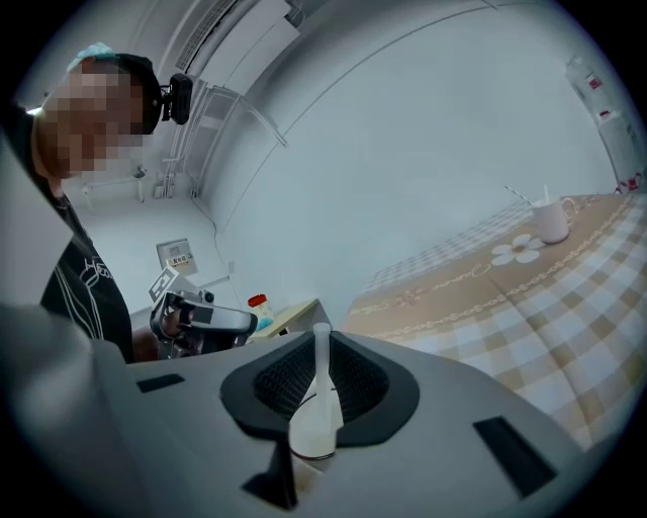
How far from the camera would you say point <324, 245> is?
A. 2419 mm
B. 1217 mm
B. 1217 mm
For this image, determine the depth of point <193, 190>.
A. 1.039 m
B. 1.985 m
B. 1.985 m
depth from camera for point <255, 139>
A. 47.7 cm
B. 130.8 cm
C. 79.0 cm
B. 130.8 cm
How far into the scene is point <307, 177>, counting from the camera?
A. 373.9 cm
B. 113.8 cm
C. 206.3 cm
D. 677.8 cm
B. 113.8 cm
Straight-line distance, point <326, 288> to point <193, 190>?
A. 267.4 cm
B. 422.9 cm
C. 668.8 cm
A. 267.4 cm
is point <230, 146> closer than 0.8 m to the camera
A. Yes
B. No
B. No
